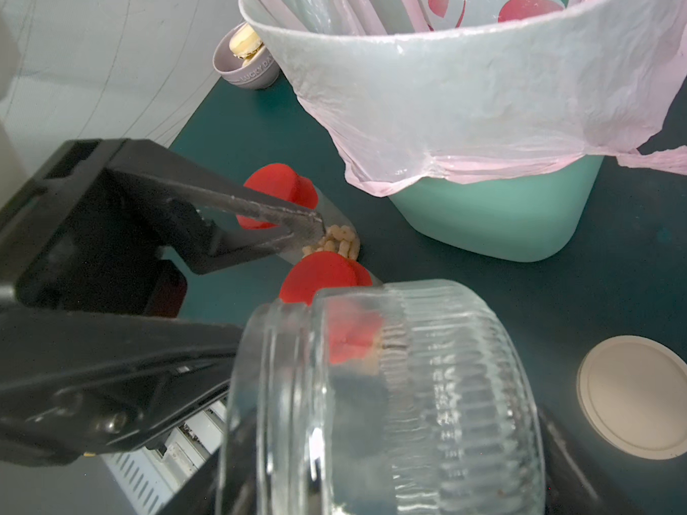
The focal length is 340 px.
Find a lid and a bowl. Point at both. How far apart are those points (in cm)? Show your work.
Lid: pixel (639, 389), depth ≈ 26.1 cm
Bowl: pixel (254, 75), depth ≈ 56.9 cm
Difference across the image ≈ 55.1 cm
Depth difference = 56.9 − 26.1 = 30.8 cm
Total distance = √(difference across the image² + depth difference²) = √(55.1² + 30.8²) = 63.1 cm
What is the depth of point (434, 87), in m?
0.136
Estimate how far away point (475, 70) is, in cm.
12.6
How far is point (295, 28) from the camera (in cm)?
21.0
